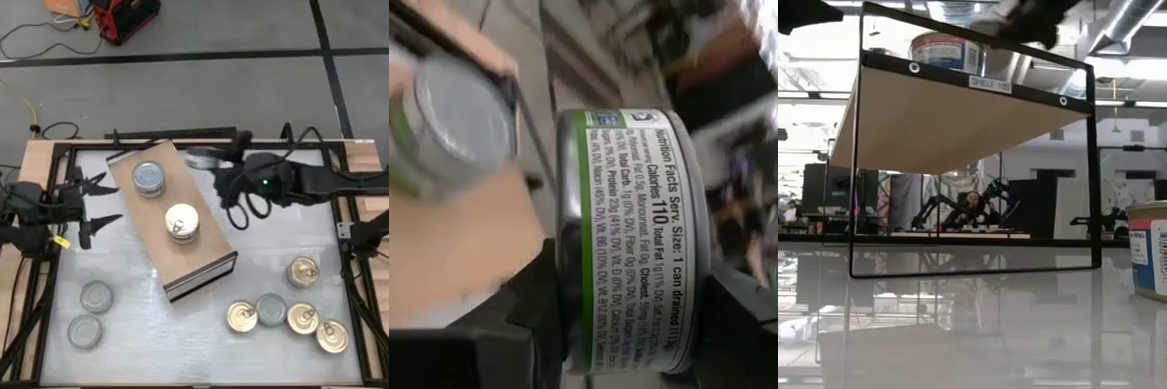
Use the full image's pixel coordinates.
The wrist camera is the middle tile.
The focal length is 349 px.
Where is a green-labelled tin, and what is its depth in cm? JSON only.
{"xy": [628, 232], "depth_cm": 8.0}
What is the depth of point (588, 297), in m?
0.081
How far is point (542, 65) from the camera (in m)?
2.621
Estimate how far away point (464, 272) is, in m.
0.266
